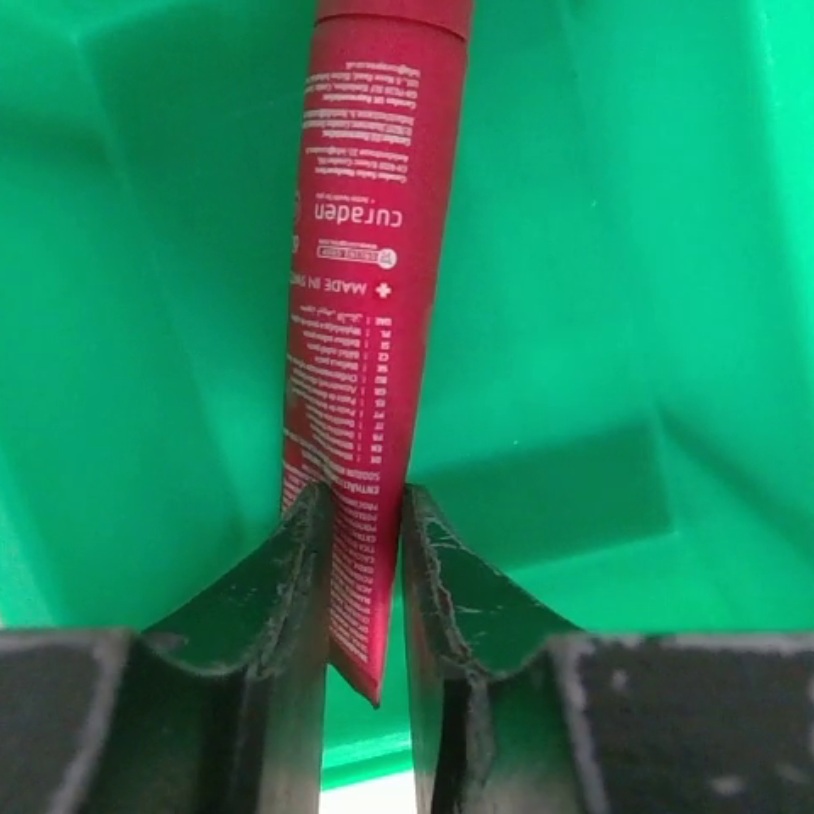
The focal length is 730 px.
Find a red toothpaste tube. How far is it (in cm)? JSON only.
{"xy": [389, 43], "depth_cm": 12.0}
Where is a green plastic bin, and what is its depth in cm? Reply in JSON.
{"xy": [39, 143], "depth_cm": 13.2}
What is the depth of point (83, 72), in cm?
14.9
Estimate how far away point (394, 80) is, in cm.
12.1
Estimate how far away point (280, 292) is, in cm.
16.0
